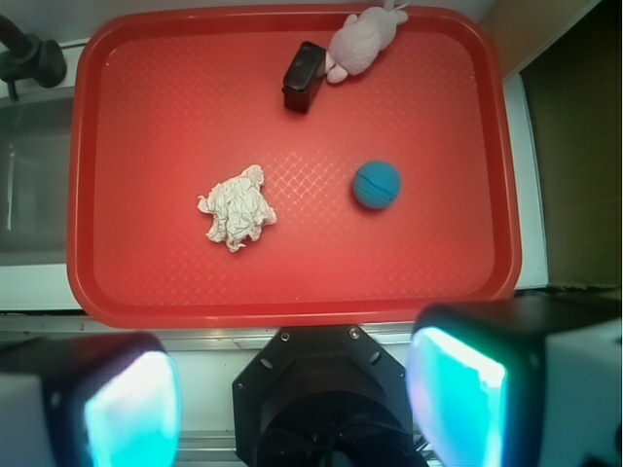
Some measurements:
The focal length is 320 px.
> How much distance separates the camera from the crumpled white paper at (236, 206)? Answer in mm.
The crumpled white paper at (236, 206) sits about 244 mm away.
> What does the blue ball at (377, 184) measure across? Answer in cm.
About 3.8 cm, judging by the image.
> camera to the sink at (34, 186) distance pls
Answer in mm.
It's roughly 280 mm from the lens.
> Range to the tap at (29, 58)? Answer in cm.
About 25.8 cm.
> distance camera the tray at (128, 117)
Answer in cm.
28.8 cm from the camera.
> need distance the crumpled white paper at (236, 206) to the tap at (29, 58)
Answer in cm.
roughly 23.7 cm
